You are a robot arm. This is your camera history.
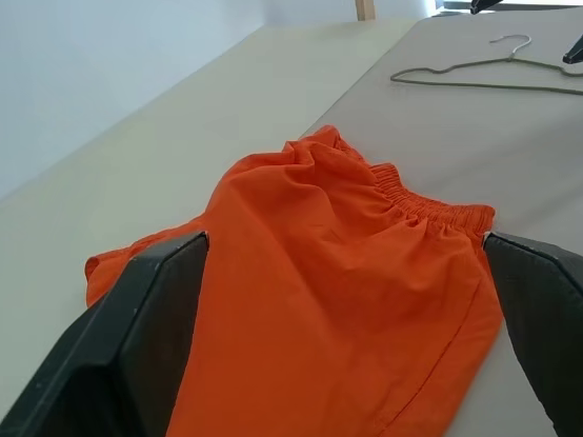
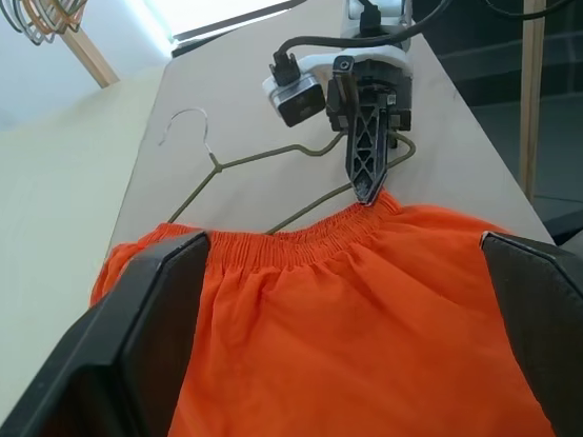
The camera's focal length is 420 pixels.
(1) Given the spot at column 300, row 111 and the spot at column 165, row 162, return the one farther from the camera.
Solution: spot at column 165, row 162
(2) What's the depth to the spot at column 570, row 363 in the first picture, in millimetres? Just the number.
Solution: 69
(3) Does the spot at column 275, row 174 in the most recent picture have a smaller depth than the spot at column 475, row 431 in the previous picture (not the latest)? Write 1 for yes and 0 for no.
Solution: 0
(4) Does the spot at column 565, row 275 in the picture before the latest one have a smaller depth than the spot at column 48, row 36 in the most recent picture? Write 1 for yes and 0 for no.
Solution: 1
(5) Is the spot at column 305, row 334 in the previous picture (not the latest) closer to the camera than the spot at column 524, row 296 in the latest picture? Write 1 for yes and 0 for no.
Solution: 0
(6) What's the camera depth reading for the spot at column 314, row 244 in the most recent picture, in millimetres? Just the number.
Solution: 315
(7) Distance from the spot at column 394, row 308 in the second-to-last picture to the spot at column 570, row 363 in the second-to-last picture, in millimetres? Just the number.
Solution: 216
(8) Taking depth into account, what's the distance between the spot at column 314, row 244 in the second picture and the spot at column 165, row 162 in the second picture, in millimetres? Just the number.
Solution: 276
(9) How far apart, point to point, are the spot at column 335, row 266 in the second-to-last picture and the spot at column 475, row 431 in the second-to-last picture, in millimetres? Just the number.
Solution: 137
